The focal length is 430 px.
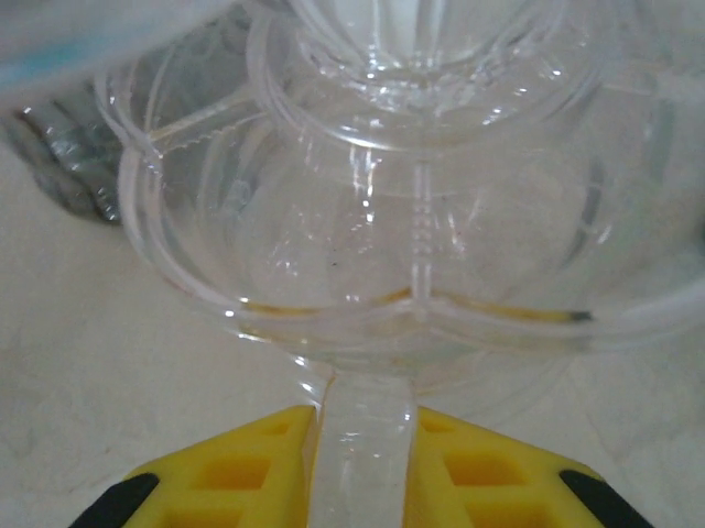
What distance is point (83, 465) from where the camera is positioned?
0.513ft

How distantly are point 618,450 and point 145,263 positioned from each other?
179 millimetres

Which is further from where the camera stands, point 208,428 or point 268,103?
point 268,103

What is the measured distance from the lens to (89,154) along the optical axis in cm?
14.1

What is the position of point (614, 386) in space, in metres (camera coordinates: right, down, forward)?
(0.082, 0.037, 0.132)

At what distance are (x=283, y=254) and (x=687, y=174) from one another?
140 millimetres

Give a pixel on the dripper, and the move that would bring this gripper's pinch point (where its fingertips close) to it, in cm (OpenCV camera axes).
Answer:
[408, 220], offset (2.0, -5.1, 6.3)

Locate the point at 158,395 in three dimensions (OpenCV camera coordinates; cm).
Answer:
(-7.0, 4.8, 15.9)

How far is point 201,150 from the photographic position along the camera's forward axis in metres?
0.182

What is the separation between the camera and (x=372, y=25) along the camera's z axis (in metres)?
0.189

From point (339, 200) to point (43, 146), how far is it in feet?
0.331

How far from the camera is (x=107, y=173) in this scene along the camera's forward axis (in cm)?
14.7

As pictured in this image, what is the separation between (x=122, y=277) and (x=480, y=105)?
0.523 ft

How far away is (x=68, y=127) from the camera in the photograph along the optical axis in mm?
132

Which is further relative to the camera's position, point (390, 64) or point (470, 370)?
point (390, 64)

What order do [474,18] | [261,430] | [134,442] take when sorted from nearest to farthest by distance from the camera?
[261,430]
[134,442]
[474,18]

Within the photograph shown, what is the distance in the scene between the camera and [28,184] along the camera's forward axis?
20.5 centimetres

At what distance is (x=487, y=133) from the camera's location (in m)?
0.160
